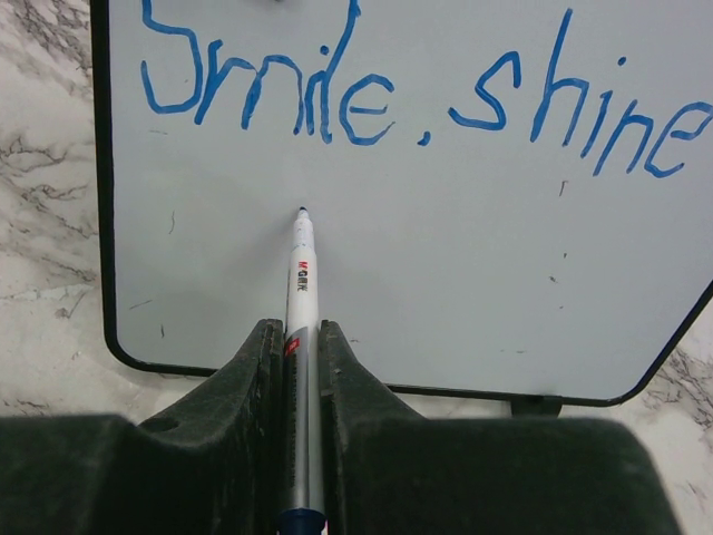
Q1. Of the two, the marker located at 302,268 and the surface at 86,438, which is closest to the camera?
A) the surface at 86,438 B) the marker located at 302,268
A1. A

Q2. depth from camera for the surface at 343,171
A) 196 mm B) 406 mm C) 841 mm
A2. A

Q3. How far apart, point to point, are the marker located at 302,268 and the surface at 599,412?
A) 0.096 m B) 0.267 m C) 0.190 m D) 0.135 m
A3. B

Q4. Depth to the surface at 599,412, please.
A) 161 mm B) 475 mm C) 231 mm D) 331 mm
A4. D

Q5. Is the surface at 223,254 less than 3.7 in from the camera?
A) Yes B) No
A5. B

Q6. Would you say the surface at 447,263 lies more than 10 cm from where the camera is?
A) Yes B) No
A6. A

